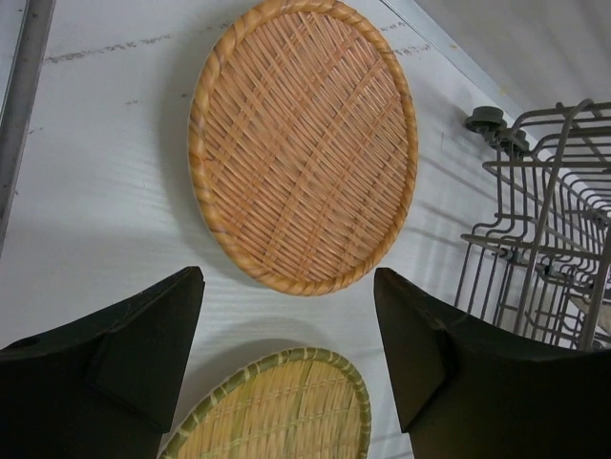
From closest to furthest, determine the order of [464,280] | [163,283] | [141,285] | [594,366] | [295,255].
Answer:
1. [594,366]
2. [163,283]
3. [141,285]
4. [295,255]
5. [464,280]

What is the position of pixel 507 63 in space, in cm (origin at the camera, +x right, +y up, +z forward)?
(19.3, 16.5, 35.6)

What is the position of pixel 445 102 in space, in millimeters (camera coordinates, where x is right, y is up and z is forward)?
(125, 119, 335)

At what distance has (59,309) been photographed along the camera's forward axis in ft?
0.559

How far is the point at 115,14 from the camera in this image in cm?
16.8

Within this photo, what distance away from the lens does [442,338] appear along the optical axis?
3.15 inches

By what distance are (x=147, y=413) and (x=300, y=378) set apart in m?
0.164

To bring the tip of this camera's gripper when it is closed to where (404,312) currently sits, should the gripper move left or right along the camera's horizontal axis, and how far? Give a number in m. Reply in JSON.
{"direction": "right", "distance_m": 0.034}

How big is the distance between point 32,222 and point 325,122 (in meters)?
0.168

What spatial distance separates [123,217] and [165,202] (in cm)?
2.2

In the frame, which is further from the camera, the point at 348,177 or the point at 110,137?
the point at 348,177

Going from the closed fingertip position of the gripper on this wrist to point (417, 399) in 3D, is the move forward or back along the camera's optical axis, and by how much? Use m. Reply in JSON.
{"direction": "back", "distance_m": 0.054}

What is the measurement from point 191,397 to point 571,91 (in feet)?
1.478

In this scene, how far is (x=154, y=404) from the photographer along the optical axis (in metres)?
0.101

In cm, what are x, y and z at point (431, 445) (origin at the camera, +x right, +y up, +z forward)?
(2.9, -5.0, 8.7)

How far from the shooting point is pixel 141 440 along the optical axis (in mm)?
94

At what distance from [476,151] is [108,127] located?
337mm

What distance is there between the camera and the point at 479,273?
413 millimetres

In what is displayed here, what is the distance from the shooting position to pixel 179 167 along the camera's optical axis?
0.196 meters

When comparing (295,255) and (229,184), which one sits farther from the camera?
(295,255)

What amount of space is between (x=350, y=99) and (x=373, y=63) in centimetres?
3.0

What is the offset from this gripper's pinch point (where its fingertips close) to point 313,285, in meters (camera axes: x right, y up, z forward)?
(0.010, -0.015, 0.083)

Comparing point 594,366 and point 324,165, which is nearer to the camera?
point 594,366

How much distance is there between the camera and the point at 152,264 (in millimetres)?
194

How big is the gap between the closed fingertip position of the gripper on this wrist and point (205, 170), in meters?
0.073

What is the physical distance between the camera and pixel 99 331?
82mm

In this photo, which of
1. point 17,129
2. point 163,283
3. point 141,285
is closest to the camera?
point 163,283
